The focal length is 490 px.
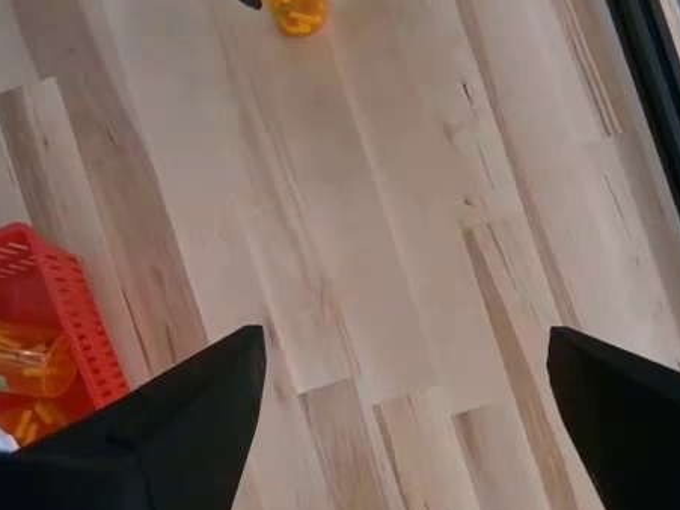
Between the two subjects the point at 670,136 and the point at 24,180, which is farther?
the point at 24,180

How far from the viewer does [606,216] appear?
0.31 meters

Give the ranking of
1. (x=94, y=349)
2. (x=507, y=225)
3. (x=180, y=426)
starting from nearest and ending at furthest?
1. (x=180, y=426)
2. (x=94, y=349)
3. (x=507, y=225)

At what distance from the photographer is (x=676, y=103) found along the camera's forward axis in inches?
11.75

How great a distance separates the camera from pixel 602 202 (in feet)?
1.02

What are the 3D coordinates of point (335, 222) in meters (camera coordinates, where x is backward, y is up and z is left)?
(-0.320, 0.021, 0.002)

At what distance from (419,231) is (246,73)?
15.4 cm

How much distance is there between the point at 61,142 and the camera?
1.086ft

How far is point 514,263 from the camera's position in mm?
313

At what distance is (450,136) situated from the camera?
31.8 centimetres

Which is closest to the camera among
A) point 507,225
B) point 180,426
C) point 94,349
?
point 180,426

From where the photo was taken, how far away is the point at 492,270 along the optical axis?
12.35 inches

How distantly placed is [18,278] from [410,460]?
0.28m

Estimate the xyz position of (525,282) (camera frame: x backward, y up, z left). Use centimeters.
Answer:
(-31.2, -1.8, -12.1)

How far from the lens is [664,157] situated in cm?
30.7

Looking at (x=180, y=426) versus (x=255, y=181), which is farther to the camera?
(x=255, y=181)

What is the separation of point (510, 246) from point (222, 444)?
26.8cm

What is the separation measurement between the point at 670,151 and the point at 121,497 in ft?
1.16

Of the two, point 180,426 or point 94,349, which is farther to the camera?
point 94,349

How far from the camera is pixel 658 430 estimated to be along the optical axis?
0.07 m

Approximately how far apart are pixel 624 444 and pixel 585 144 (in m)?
0.28

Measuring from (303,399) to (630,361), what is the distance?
25.8 centimetres

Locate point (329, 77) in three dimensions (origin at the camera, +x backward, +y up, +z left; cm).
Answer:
(-32.3, 11.6, 0.6)
